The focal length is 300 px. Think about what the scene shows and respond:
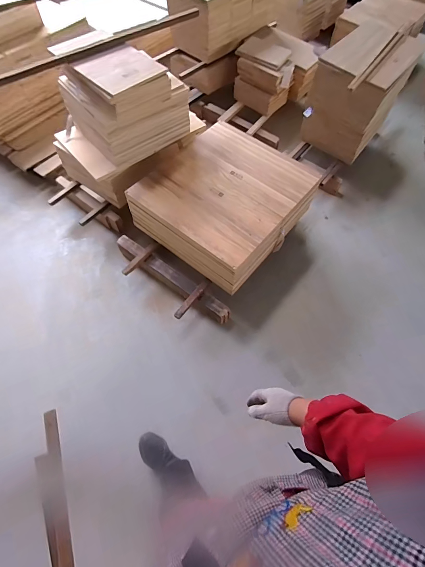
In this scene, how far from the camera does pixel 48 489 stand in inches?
21.93

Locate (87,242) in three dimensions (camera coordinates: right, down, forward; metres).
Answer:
(-0.686, -0.227, 1.695)

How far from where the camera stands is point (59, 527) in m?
0.527

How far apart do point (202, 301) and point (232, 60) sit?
5.324ft

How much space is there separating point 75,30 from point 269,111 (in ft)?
4.301

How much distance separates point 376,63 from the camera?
1615 mm

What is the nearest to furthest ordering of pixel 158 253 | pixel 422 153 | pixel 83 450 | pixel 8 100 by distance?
pixel 83 450
pixel 158 253
pixel 8 100
pixel 422 153

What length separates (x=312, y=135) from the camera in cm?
187.1

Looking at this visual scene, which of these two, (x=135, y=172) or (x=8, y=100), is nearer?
(x=135, y=172)

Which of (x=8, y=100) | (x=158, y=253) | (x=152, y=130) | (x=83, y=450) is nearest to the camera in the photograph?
(x=83, y=450)

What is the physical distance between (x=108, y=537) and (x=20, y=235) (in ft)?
4.991

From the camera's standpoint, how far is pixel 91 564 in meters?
1.056

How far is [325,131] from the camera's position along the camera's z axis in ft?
5.784

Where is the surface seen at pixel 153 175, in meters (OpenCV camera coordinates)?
(-0.278, -0.510, 1.441)

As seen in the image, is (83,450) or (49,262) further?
(49,262)

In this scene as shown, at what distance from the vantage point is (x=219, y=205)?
4.517 ft

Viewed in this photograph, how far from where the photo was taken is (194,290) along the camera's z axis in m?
1.486

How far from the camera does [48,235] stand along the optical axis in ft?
5.670

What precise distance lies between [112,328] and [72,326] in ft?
0.632

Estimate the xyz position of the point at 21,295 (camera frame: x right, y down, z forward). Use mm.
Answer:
(-960, 60, 1556)

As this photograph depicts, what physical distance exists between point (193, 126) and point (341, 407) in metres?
1.573

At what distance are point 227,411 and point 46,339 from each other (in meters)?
0.914

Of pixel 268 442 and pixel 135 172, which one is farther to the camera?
pixel 135 172
